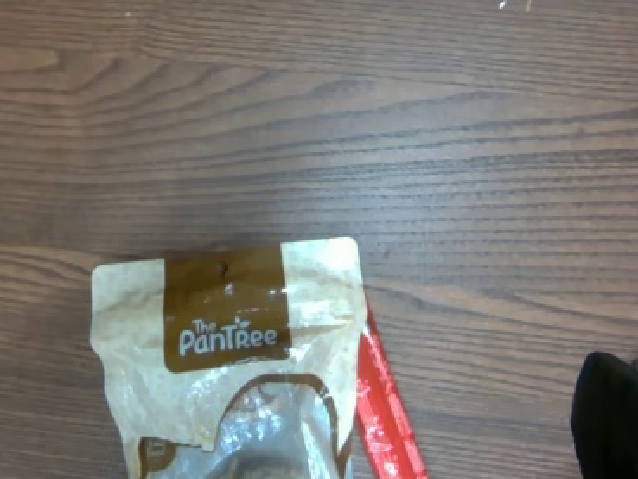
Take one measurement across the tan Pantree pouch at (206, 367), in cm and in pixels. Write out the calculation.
Real size ≈ 14.2 cm
Endpoints: (104, 367), (355, 367)
Apparent size = 355 − 104 = 251 px
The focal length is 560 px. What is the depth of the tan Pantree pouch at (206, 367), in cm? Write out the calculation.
Distance from the camera = focal length × real size / apparent size = 560 × 14.2 / 251 = 31.7 cm
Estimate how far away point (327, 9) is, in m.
0.35
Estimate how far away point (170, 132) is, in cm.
34.5
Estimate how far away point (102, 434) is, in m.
0.33
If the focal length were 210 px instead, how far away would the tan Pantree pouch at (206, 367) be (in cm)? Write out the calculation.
Distance from the camera = focal length × real size / apparent size = 210 × 14.2 / 251 = 11.9 cm
